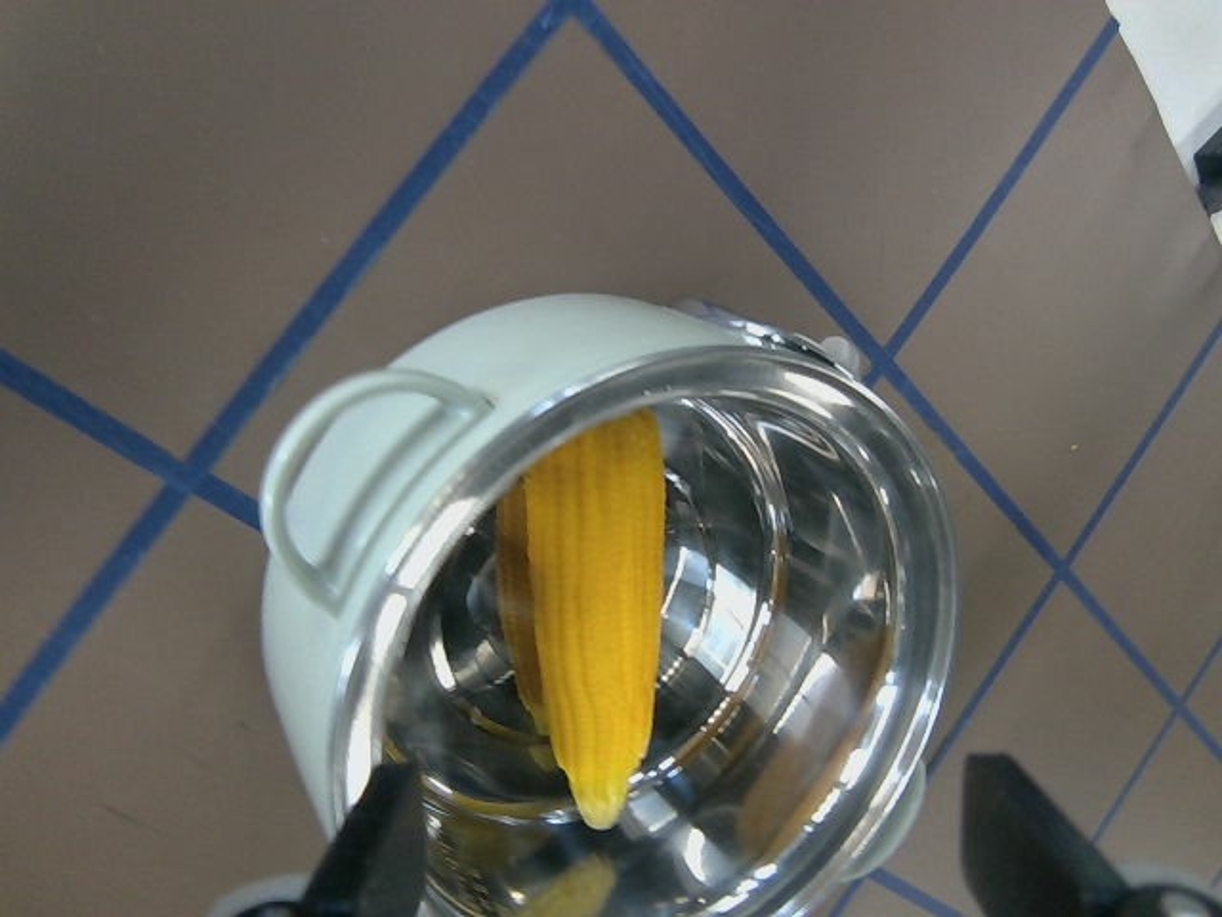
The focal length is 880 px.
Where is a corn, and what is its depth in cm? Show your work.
Position in the image: (596, 491)
Endpoints: (535, 619), (659, 619)
Size in the image = 659 − 535 = 124 px
Actual size ≈ 4.6 cm
Depth = focal length × actual size / size in the image = 880 × 4.6 / 124 = 32.6 cm
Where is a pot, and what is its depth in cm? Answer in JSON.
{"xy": [812, 583], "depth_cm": 37.8}
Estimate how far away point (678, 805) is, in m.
0.380
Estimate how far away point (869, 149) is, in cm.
43.3
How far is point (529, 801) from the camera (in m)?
0.367
